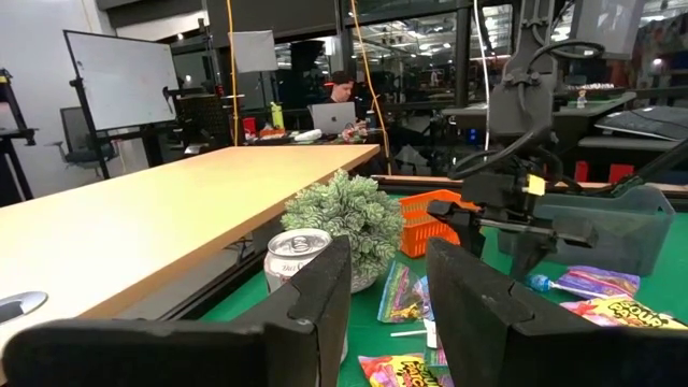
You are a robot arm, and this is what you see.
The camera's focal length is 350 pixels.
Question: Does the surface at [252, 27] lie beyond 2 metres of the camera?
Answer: Yes.

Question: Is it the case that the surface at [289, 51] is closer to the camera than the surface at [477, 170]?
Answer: No.

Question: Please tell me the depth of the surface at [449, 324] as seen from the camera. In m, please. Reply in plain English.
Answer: The surface at [449, 324] sits about 0.09 metres away.

